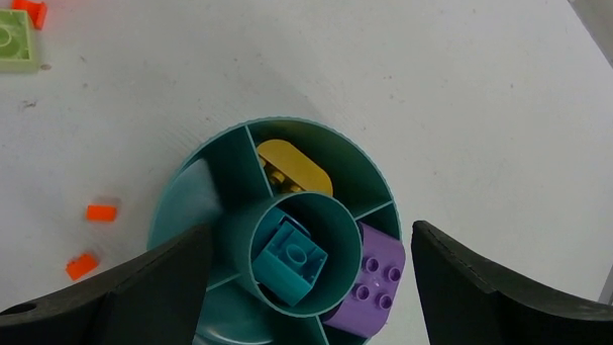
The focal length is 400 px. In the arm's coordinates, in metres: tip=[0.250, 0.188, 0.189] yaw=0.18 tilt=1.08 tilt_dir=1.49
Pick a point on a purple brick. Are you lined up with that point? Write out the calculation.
Purple brick: pixel (362, 313)
Where the gripper would land if lowered vertically: (257, 234)
Gap right in the image: about 0.057 m
Gap up in the image: about -0.044 m
Image right, in the arm's axes = (cos(yaw), sin(yaw)) = (cos(0.18), sin(0.18)) = (0.984, 0.179)
Image up, in the arm's axes = (-sin(yaw), cos(yaw)) = (-0.179, 0.984)
Move = gap right * image right + gap up * image up = 0.057 * (0.984, 0.179) + (-0.044) * (-0.179, 0.984) = (0.064, -0.033) m
Goal = tip + move = (0.250, 0.188) + (0.064, -0.033) = (0.314, 0.155) m
Length of the move = sqrt(0.064^2 + (-0.033)^2) = 0.072 m
Lined up (within 0.02 m)? 0.072 >= 0.02, so no
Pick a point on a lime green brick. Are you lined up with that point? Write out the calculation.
Lime green brick: pixel (18, 58)
Where the gripper would land if lowered vertically: (257, 234)
Gap right in the image: about -0.129 m
Gap up in the image: about 0.106 m
Image right, in the arm's axes = (cos(yaw), sin(yaw)) = (cos(0.18), sin(0.18)) = (0.984, 0.179)
Image up, in the arm's axes = (-sin(yaw), cos(yaw)) = (-0.179, 0.984)
Move = gap right * image right + gap up * image up = -0.129 * (0.984, 0.179) + 0.106 * (-0.179, 0.984) = (-0.146, 0.081) m
Goal = tip + move = (0.250, 0.188) + (-0.146, 0.081) = (0.104, 0.269) m
Length of the move = sqrt((-0.146)^2 + 0.081^2) = 0.167 m
Lined up (within 0.02 m)? 0.167 >= 0.02, so no
